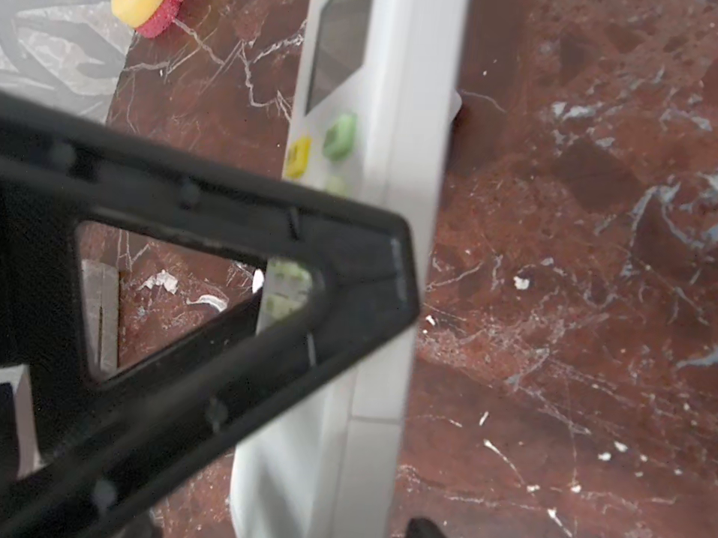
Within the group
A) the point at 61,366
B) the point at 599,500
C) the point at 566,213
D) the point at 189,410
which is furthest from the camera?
the point at 566,213

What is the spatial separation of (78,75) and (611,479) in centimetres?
64.0

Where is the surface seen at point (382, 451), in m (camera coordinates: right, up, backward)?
(0.003, -0.025, -0.078)

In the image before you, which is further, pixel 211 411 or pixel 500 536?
pixel 500 536

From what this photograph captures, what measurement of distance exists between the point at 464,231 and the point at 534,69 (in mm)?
76

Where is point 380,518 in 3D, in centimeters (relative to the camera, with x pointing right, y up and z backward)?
(0.2, -3.5, -7.9)

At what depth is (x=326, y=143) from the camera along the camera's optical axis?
0.296ft

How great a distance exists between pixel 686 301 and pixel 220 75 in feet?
1.135

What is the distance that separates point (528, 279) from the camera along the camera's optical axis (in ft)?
0.734

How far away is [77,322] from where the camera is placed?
11.0cm

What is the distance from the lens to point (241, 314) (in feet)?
0.402

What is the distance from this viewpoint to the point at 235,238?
6.1 centimetres

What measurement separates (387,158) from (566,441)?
161 millimetres

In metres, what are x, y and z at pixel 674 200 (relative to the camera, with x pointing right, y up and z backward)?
(0.110, 0.024, -0.202)

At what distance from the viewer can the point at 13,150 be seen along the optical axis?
48mm

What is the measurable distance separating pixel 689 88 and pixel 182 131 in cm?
34.9

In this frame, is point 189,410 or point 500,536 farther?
point 500,536

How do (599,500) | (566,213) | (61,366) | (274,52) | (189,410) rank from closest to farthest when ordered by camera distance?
(189,410)
(61,366)
(599,500)
(566,213)
(274,52)

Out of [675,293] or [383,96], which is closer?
[383,96]

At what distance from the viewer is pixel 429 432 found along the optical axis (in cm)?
23.2

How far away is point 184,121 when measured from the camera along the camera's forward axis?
0.420 meters

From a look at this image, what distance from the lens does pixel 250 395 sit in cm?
6.4

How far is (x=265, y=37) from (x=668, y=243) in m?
0.300
